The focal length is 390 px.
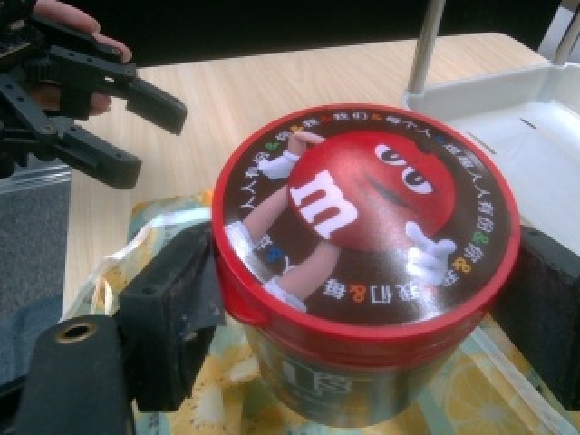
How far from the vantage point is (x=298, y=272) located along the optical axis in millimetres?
75

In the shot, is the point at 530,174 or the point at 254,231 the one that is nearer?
the point at 254,231

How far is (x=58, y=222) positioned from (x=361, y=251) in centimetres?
129.6

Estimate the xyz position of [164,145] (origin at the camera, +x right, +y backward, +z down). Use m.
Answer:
(-0.117, -0.378, -0.067)

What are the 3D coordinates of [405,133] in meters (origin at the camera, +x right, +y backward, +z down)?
(0.029, -0.098, -0.021)

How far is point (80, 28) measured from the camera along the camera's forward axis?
0.909 feet

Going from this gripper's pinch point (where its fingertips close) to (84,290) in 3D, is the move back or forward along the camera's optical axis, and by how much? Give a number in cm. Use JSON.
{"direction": "forward", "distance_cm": 10.4}

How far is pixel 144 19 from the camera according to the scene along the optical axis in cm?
76.0

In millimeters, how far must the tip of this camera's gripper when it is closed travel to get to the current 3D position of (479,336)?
94

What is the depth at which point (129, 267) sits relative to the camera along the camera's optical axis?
22.0cm

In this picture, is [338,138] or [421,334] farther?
[338,138]

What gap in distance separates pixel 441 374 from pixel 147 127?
13.47 inches

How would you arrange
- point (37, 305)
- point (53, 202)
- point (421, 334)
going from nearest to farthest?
point (421, 334) → point (37, 305) → point (53, 202)

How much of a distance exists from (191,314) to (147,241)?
0.15 metres

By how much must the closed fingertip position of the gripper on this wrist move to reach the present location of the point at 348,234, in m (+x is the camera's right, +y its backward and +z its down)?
(-0.006, 0.033, -0.005)

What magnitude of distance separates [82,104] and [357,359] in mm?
283

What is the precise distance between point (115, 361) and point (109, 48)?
0.948 feet

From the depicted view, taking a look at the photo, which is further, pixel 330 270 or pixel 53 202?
pixel 53 202

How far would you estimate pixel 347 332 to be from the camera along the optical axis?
0.07m

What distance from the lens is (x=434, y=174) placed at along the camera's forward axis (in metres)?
0.09

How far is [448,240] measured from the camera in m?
0.08

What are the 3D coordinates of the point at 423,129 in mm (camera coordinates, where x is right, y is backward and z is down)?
(35, -100, -23)

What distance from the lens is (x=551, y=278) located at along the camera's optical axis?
0.07 metres

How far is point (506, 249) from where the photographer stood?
7.7cm

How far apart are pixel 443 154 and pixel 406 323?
0.04 meters

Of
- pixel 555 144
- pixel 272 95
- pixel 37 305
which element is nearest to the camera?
pixel 555 144

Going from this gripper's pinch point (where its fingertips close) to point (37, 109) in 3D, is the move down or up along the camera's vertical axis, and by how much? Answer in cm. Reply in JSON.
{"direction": "up", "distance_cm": 6.8}
